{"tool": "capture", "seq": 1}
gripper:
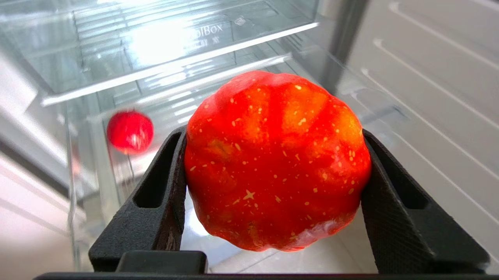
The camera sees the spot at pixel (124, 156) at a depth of 486 millimeters.
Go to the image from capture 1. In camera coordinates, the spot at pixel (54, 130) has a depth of 396 millimeters.
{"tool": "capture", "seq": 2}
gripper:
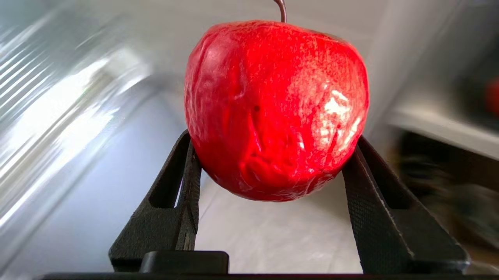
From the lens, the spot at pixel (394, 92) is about 411 millimeters away.
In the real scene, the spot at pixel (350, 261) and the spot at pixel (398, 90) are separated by 912 millimeters, point to point.
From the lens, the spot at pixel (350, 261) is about 1069 millimeters away.
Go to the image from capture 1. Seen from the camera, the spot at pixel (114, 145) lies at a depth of 476 millimeters.
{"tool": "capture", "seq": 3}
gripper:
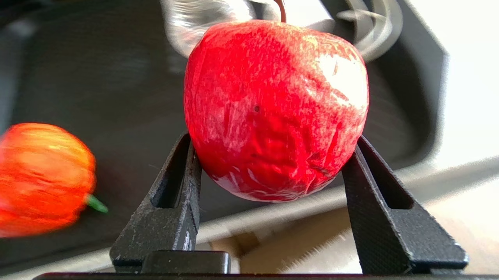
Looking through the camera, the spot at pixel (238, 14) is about 195 millimeters away.
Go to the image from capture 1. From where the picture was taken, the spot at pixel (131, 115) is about 478 millimeters away.
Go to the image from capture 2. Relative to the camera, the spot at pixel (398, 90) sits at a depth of 412 millimeters.
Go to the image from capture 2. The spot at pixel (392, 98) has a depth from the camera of 409 millimeters.
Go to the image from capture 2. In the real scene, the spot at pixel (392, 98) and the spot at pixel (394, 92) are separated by 11 millimeters, point to point.
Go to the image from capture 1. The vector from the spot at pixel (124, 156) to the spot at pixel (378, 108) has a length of 473 millimeters.
